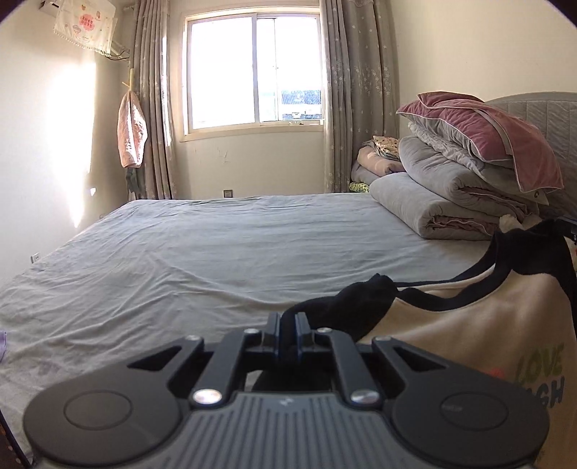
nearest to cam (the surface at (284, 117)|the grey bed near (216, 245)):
The grey bed near (216, 245).
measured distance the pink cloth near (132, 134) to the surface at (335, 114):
177 cm.
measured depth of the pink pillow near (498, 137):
53 cm.
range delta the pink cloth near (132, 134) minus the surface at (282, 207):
62 cm.
